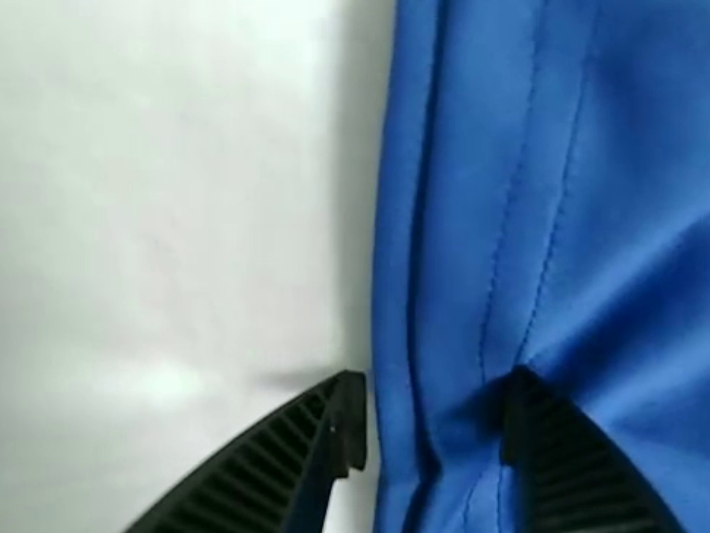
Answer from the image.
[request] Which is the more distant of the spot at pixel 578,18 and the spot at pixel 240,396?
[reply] The spot at pixel 240,396
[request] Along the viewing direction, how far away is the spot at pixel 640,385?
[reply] Around 131 mm
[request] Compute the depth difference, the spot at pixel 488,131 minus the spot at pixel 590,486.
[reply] Around 24 mm
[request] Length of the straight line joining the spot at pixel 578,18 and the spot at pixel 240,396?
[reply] Around 99 mm
